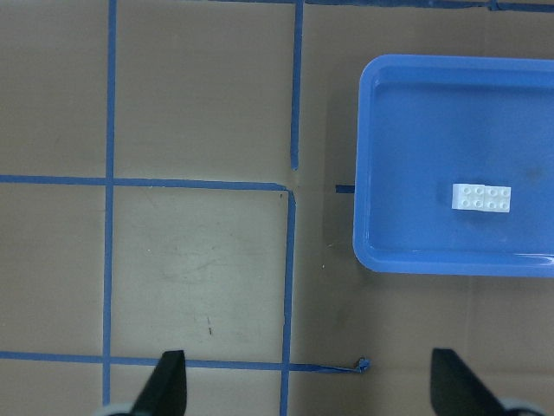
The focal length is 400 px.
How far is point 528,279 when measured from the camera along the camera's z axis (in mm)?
528

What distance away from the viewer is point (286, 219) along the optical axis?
20.81 inches

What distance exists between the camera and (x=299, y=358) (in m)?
0.54

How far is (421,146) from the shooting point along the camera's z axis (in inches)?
20.47

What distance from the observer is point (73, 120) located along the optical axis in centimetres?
52.6

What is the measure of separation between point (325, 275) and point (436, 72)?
0.955 ft

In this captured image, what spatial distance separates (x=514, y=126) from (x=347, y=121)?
215 millimetres

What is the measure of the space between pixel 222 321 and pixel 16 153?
13.79 inches

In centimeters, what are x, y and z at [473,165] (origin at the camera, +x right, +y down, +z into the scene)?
(25.2, -5.7, 52.1)

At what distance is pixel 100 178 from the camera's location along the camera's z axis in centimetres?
53.0

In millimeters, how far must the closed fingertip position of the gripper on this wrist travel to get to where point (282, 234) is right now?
370

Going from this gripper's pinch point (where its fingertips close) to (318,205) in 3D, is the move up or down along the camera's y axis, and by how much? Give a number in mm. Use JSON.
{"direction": "up", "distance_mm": 63}

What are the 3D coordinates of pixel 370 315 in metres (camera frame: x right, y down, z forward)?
(0.121, 0.140, 0.534)

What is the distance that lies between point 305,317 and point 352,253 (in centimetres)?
10.6

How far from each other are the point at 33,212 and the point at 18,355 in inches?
7.74

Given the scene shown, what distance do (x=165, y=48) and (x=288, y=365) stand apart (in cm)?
44.7

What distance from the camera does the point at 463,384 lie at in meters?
0.12

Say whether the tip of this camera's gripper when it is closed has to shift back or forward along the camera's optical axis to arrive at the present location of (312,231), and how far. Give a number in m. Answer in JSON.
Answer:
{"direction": "forward", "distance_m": 0.369}

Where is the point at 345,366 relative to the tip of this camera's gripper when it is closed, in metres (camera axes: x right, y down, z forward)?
(0.077, 0.152, 0.377)

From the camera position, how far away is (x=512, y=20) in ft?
1.68

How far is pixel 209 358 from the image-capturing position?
1.771 feet

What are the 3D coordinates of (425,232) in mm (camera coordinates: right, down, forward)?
(191, 30, 526)
